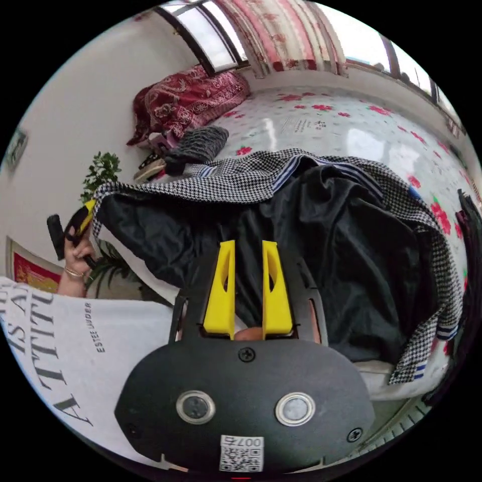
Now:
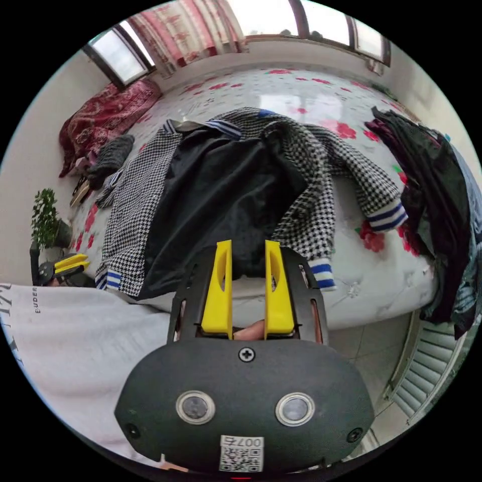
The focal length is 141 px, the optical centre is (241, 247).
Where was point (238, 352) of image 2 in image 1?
on the gripper
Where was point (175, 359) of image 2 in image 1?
on the gripper
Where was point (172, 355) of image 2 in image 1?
on the gripper
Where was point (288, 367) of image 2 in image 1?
on the gripper
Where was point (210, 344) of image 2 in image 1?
on the gripper
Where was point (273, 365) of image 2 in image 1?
on the gripper
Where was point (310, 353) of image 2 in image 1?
on the gripper
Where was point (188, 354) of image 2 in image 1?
on the gripper
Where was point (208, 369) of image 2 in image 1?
on the gripper
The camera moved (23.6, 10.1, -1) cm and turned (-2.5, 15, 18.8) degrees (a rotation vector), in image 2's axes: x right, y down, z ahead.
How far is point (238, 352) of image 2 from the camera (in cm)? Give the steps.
Same point in image 1: it moves with the camera, so can't triangulate
Estimated depth ≈ 4.5 cm
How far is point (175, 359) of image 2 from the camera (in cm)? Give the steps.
Same point in image 1: it moves with the camera, so can't triangulate
Estimated depth ≈ 4.1 cm
